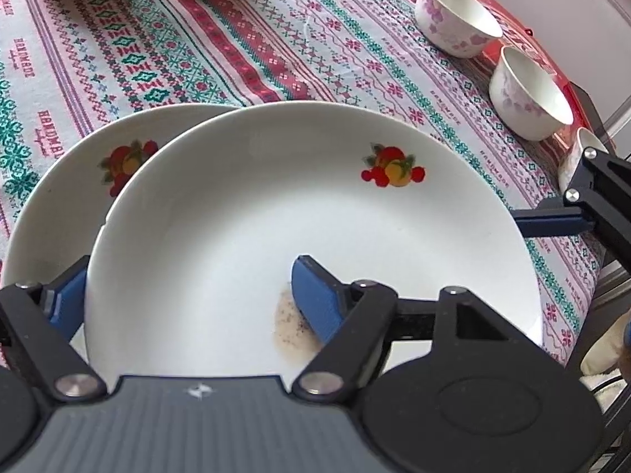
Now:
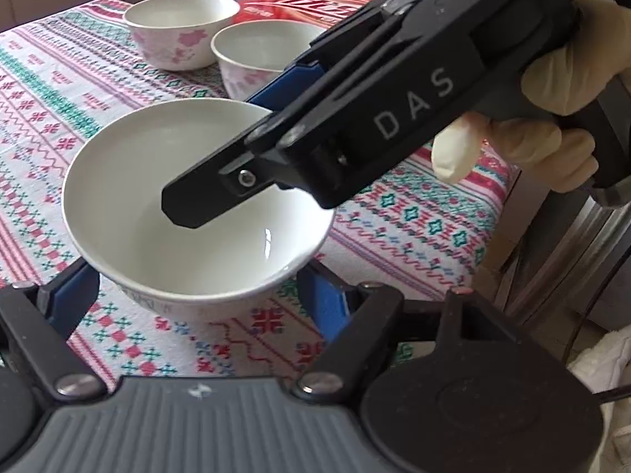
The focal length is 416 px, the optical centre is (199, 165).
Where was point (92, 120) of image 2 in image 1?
[404, 73]
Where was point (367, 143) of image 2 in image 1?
moved
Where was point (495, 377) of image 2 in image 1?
on the gripper
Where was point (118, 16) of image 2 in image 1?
out of view
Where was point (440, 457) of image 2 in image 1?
on the gripper
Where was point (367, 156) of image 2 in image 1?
moved
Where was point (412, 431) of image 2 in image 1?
on the gripper
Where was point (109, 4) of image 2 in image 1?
out of view
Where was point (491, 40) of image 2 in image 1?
out of view
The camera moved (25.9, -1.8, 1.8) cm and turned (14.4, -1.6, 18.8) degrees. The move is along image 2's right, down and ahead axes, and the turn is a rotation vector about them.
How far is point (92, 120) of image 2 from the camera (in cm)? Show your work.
In image 1: (404, 73)
Lens distortion: too large to triangulate
Depth: about 33.0 cm
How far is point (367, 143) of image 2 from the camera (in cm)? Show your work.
In image 1: it moved, so can't triangulate
Depth: about 8.7 cm
